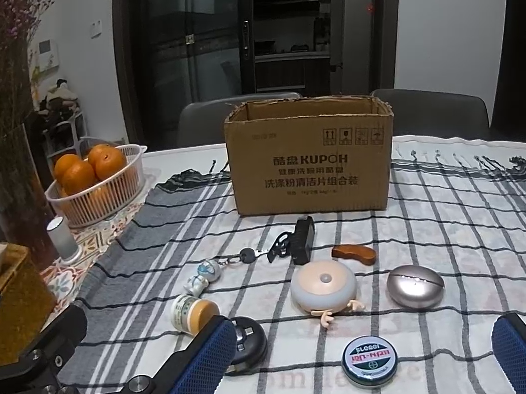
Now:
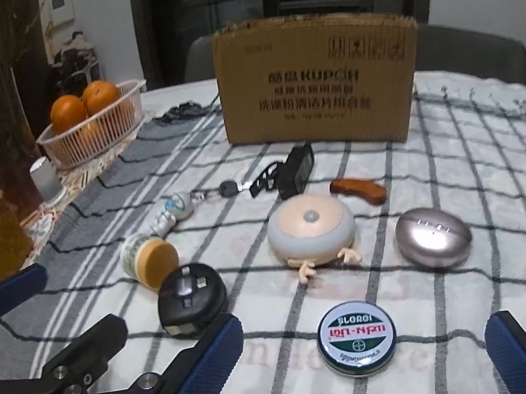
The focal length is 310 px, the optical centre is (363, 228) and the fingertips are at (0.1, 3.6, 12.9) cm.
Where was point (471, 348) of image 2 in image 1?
[450, 361]
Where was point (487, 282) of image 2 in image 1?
[457, 315]
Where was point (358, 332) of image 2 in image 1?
[371, 356]
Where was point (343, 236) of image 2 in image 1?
[350, 291]
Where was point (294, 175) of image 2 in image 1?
[303, 245]
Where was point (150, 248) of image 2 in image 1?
[200, 306]
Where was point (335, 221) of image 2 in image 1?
[343, 280]
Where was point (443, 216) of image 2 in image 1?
[421, 269]
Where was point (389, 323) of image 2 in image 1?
[391, 348]
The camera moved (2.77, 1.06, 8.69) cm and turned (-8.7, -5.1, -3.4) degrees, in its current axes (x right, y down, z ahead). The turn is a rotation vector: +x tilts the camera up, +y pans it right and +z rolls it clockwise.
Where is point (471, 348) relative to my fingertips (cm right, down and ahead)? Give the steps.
Match in image 1: (450, 361)
Lens distortion: too large to triangulate
Estimated depth: about 18.2 cm
Right of the camera: about 7.0 cm
Down from the camera: about 7.9 cm
From the fingertips = (right, down, depth) - fingertips = (7.0, 7.9, 18.2) - (0.1, 3.6, 12.9) = (6.9, 4.3, 5.3) cm
If I closed now, would that point be between the fingertips? no
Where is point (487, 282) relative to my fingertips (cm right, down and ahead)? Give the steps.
Match in image 1: (457, 315)
Lens distortion: small
With the camera's turn undone = (457, 315) rotated by (8.7, 5.1, 3.4) degrees = (480, 274)
Disparity in y = 274 - 282 = -8 px, too small to triangulate
Estimated depth: about 22.3 cm
Right of the camera: about 9.5 cm
Down from the camera: about 4.2 cm
From the fingertips = (right, down, depth) - fingertips = (9.5, 4.2, 22.3) - (0.1, 3.6, 12.9) = (9.4, 0.6, 9.4) cm
If I closed now, would that point be between the fingertips? no
